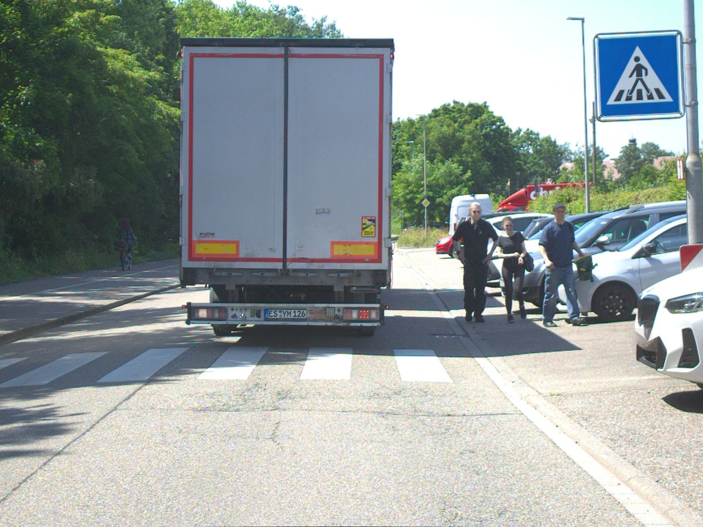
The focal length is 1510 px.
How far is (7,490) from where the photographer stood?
869cm

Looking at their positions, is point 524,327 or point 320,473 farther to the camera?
point 524,327

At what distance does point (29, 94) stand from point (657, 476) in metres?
39.7

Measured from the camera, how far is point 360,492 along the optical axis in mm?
8570

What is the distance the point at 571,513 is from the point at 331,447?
2.70 m

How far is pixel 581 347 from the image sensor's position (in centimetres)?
1808

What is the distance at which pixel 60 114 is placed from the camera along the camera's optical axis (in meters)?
48.7

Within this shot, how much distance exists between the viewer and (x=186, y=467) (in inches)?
370

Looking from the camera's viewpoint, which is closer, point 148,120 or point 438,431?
point 438,431

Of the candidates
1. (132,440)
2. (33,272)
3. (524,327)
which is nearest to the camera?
(132,440)

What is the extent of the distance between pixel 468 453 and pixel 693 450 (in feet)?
4.82

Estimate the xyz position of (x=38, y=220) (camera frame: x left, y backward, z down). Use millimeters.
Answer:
(9977, -47843, -1366)

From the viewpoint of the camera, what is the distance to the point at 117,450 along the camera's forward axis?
1019cm

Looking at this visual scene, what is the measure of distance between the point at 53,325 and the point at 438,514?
16.9 metres

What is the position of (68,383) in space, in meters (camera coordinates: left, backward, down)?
(2.80, -14.83, 1.18)

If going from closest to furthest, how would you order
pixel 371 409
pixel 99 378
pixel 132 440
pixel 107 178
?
pixel 132 440, pixel 371 409, pixel 99 378, pixel 107 178

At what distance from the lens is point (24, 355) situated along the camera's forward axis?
763 inches

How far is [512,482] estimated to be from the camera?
9.00 metres

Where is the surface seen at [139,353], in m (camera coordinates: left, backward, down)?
(2.57, -18.27, 1.09)

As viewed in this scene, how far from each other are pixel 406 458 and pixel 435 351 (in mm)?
8412

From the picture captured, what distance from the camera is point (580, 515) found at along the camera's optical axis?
26.0ft

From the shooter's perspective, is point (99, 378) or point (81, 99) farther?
point (81, 99)

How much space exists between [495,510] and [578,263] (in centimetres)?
1379
